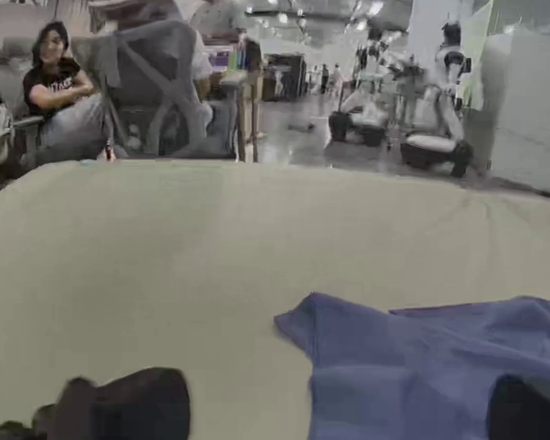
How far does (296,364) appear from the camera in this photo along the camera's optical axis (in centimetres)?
25.7

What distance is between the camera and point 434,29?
4304mm

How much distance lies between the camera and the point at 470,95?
9.014ft

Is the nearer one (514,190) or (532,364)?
(532,364)

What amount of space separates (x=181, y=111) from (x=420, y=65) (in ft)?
7.41

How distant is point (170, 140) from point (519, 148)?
316.0 centimetres

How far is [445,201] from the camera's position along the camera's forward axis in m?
0.66

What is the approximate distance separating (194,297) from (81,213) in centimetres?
37.6

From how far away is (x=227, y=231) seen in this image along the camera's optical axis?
0.48 metres

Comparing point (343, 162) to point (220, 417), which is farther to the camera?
point (343, 162)

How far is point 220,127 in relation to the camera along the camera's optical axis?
4.435 ft

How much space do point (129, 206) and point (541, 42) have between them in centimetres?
353.2

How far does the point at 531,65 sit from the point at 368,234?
10.241ft

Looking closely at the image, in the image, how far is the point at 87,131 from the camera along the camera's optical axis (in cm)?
113.4

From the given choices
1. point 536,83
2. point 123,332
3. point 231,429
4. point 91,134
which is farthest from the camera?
point 536,83

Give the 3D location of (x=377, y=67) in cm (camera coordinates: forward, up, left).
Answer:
(307.7, 183.4, -112.7)

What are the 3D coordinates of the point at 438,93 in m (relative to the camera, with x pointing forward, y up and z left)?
(2.418, 1.275, -1.525)

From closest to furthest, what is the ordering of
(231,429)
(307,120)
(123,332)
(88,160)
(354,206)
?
1. (231,429)
2. (123,332)
3. (354,206)
4. (88,160)
5. (307,120)

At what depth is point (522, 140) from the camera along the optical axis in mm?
2244

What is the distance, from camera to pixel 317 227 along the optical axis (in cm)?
50.2

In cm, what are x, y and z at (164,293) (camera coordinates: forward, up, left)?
(34.5, -8.6, 13.7)

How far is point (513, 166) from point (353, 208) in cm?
298.5

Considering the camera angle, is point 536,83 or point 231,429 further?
point 536,83
